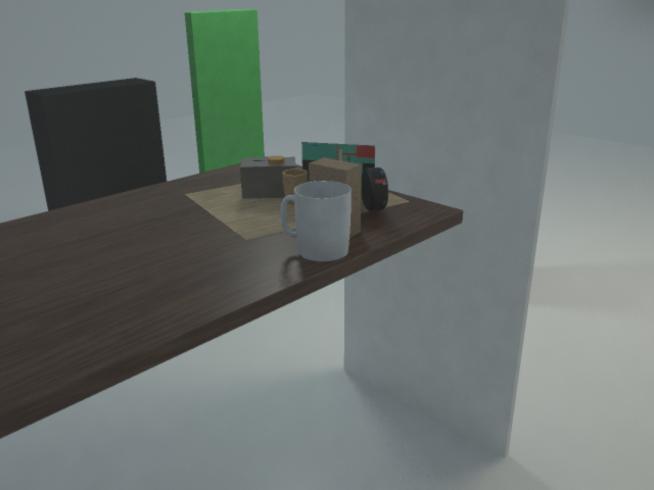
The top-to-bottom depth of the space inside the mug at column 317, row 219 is 0.107 m.
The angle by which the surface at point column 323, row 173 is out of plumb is 0 deg.
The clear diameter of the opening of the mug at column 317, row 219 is 0.091 m.
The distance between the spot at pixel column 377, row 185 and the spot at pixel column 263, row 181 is 0.259 m.
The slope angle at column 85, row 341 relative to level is 0 deg.
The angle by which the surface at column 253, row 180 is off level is 90 deg.
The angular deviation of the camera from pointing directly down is 67 deg.
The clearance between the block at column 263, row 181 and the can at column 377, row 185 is 0.142 m.
